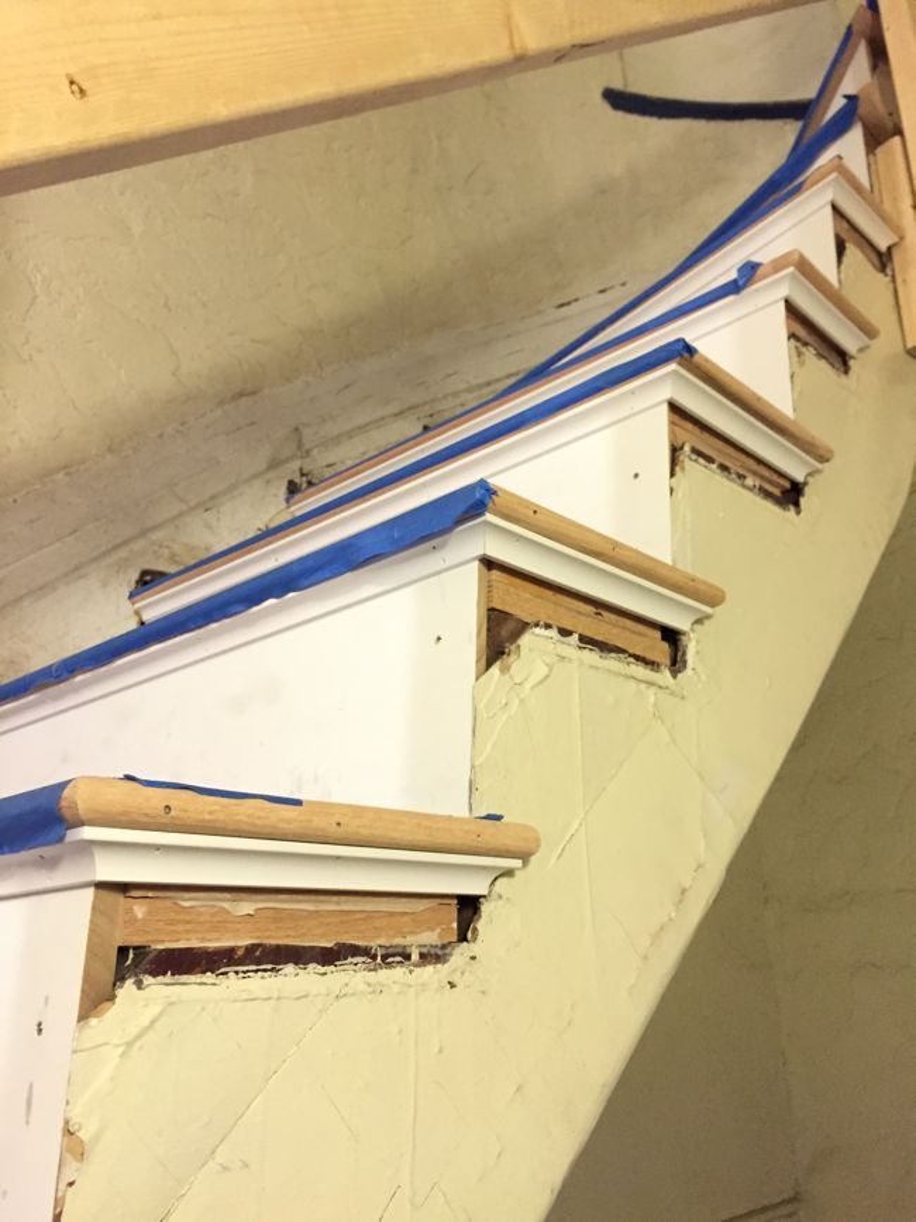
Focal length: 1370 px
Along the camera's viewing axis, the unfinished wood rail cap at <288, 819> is 0.803 m out.
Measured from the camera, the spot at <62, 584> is 1.818 m away.
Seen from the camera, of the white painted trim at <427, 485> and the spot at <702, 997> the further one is the spot at <702, 997>.
